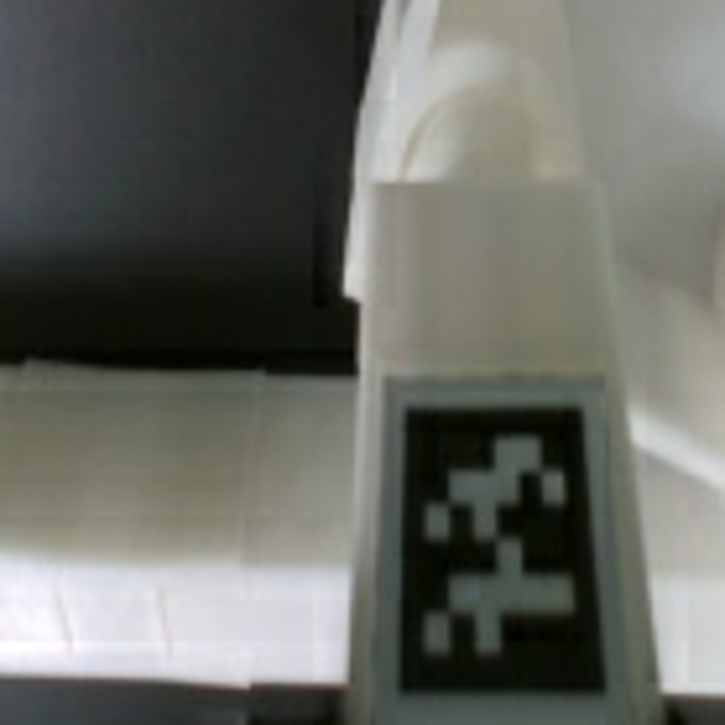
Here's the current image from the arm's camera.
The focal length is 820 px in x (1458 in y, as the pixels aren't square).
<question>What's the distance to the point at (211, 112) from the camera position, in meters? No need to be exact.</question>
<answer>0.15 m.</answer>
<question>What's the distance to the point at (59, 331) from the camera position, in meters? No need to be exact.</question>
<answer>0.17 m.</answer>
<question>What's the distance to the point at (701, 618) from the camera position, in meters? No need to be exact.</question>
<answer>0.15 m.</answer>
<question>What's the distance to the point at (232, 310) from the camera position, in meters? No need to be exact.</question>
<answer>0.17 m.</answer>
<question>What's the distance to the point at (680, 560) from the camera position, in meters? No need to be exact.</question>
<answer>0.15 m.</answer>
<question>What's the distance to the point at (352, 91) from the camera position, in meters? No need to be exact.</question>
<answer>0.15 m.</answer>
